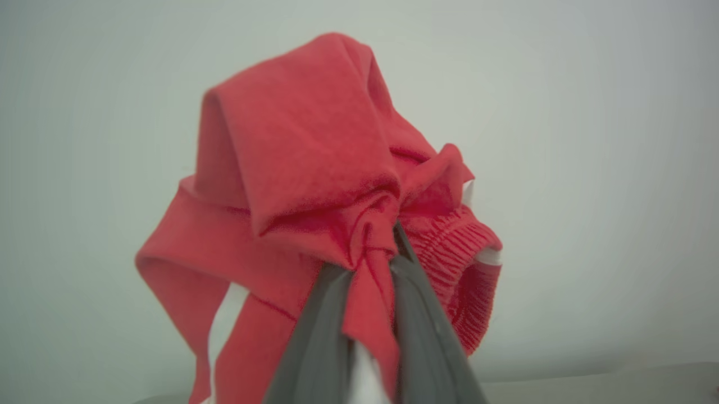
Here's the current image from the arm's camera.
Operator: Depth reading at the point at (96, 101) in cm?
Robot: 32.6 cm
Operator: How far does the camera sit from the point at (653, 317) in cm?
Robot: 58.9 cm
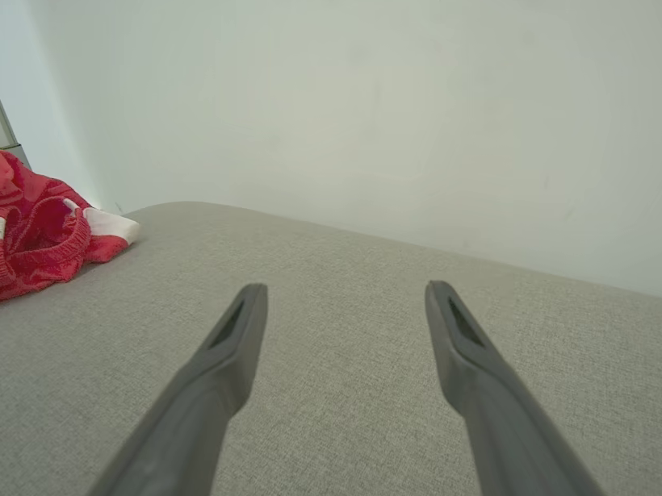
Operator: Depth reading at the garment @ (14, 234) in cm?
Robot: 37.4 cm
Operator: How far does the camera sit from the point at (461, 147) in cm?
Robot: 51.5 cm
